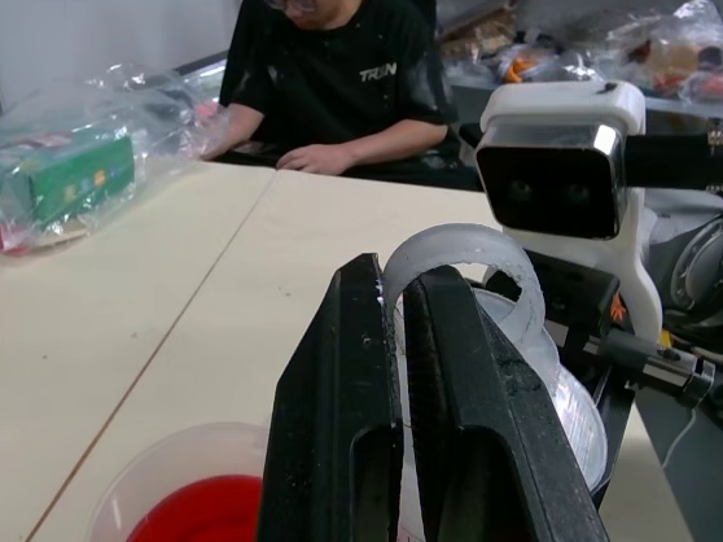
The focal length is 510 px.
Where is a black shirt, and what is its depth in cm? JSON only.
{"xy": [354, 81], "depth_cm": 107.5}
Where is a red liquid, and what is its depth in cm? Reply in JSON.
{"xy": [213, 510], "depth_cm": 23.3}
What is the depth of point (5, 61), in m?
0.88
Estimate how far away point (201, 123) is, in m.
0.68
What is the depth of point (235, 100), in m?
1.14
